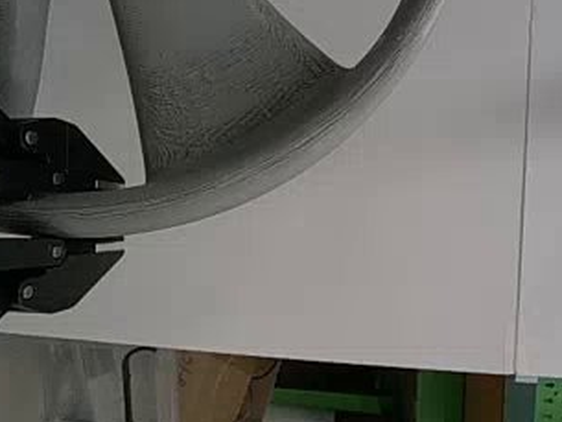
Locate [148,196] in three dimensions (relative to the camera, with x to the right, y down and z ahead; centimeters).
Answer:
(-4.0, -0.4, 11.9)

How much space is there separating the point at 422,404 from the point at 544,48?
0.44 m

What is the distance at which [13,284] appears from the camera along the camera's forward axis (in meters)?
0.11

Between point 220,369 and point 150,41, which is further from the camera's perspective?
point 220,369

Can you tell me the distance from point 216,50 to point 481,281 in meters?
0.34

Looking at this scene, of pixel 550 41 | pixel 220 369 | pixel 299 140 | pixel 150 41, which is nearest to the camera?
pixel 299 140

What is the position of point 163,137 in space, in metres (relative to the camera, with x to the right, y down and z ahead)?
(-0.043, -0.027, 0.147)

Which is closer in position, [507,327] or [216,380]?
[507,327]

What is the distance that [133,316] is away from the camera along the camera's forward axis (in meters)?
0.44

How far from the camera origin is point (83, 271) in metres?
0.13

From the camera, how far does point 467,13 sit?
1.193 ft

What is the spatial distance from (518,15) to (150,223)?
390 mm

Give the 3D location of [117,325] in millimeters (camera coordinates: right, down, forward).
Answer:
(-184, 128, 444)

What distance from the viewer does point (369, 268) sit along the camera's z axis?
0.39 m

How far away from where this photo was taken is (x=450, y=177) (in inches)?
14.70

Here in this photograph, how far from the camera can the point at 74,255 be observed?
0.408 ft

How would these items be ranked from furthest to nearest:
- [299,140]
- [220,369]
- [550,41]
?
[220,369] → [550,41] → [299,140]

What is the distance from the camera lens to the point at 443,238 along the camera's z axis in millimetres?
378

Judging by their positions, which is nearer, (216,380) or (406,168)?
(406,168)

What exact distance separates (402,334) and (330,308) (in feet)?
0.24

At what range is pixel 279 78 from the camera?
149 millimetres

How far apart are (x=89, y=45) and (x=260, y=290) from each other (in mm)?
324

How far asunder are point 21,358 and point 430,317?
0.82 metres
